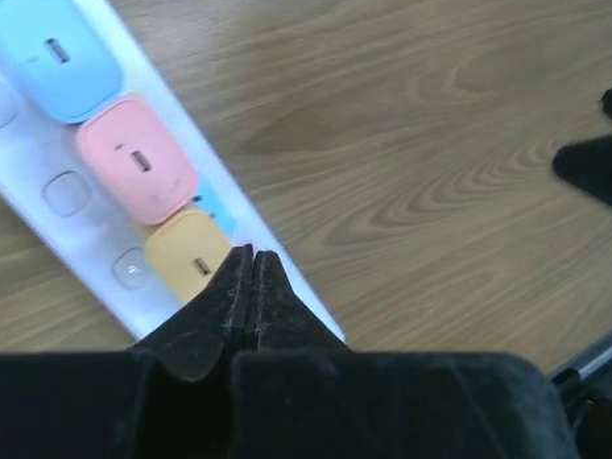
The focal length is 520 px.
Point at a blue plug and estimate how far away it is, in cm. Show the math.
Location: (38, 33)
Opposite edges: (15, 76), (87, 23)
Apparent span = √((87 - 15)² + (76 - 23)²) = 89 px
Physical span ≈ 2.7 cm
Distance from the camera = focal length · physical span / apparent span = 520 · 2.7 / 89 = 15.8 cm
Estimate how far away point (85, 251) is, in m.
0.208
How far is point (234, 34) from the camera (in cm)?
25.9
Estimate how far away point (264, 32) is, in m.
0.267
